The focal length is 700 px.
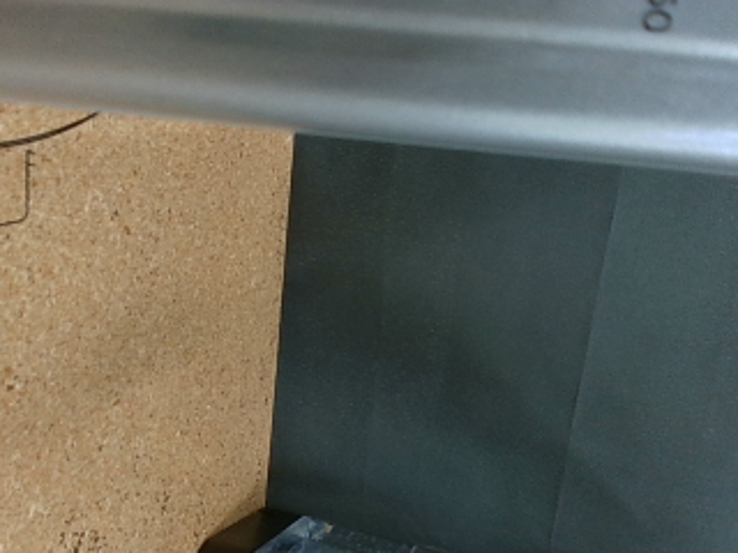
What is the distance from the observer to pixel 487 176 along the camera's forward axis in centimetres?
41.0

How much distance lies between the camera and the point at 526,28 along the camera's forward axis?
66 millimetres

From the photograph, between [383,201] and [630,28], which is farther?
[383,201]

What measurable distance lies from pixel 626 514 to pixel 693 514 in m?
0.04

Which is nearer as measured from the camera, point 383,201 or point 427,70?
point 427,70

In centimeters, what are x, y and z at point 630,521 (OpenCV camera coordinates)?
(15.6, 15.5, 44.3)

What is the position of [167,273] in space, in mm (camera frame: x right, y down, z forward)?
(-95, 0, 316)

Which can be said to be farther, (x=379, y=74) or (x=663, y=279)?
(x=663, y=279)

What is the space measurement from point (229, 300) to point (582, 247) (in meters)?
0.20

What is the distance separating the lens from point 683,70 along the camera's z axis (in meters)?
0.07

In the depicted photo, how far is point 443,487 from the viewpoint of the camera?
46.7 cm

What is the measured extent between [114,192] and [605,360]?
11.32 inches

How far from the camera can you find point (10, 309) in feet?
0.75

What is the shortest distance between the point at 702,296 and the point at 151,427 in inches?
11.68

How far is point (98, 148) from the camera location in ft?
0.84

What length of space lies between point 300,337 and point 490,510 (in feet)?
0.55

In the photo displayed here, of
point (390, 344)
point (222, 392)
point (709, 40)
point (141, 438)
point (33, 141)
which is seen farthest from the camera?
point (390, 344)

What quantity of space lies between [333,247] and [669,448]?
23.6cm

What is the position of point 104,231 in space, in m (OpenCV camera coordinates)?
(-0.104, -0.016, 0.269)

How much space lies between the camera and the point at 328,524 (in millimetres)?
484

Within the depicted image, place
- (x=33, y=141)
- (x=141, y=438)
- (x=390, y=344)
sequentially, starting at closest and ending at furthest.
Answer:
(x=33, y=141) < (x=141, y=438) < (x=390, y=344)

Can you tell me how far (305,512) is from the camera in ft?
1.61

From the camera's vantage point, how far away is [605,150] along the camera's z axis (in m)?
0.07
